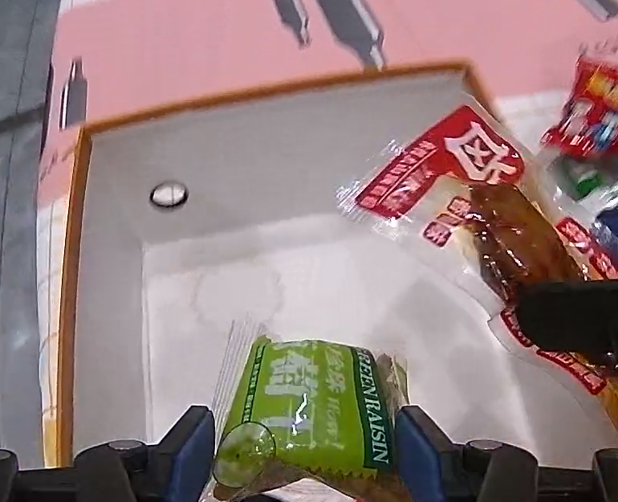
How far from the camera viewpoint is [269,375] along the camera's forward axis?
0.148 meters

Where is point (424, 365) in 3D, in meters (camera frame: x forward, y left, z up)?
(0.332, -0.066, -0.064)

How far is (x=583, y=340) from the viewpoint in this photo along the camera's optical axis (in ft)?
0.415

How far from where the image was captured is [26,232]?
3.089ft

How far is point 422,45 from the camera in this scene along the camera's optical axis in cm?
49.4

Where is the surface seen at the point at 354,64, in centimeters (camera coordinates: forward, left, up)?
(48.3, -3.7, 15.5)

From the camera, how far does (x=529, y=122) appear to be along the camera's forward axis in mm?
435

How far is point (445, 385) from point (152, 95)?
33.3 cm

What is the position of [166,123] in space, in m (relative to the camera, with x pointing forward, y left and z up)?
(0.307, 0.075, 0.068)

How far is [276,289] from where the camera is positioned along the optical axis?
0.365m

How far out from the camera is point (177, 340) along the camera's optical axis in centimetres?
34.9

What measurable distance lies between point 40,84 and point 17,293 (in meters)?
0.534

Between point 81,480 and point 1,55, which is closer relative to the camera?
point 81,480

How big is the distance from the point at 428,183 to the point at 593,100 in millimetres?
302

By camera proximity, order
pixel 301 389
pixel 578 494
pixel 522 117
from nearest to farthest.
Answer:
pixel 578 494, pixel 301 389, pixel 522 117

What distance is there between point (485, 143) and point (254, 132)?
0.178 meters

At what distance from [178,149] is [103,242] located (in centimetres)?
6.5

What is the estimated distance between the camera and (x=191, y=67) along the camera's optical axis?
1.646 feet

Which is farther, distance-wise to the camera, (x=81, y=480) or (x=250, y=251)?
(x=250, y=251)

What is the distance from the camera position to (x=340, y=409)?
14.0cm

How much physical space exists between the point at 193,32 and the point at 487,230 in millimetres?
459

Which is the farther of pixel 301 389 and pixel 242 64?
pixel 242 64

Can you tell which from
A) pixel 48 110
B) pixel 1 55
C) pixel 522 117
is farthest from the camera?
pixel 1 55
